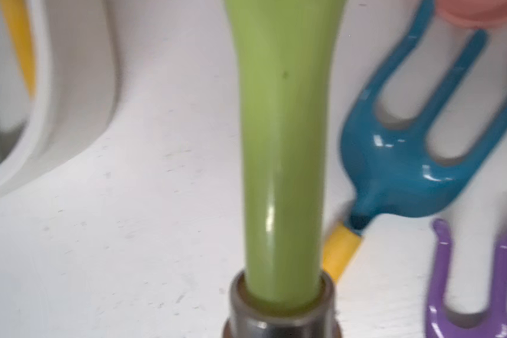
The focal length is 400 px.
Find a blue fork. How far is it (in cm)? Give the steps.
Pixel: (403, 183)
Endpoints: (349, 112), (463, 187)
Apparent size = √((463 - 349)² + (187 - 112)²) = 136 px
True size ≈ 7.0 cm
Distance = focal length · true size / apparent size = 400 · 7.0 / 136 = 20.6 cm
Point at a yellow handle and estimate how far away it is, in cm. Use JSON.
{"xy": [13, 6], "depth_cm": 26.4}
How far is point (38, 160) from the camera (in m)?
0.217
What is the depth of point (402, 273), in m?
0.225
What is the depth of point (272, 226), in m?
0.061
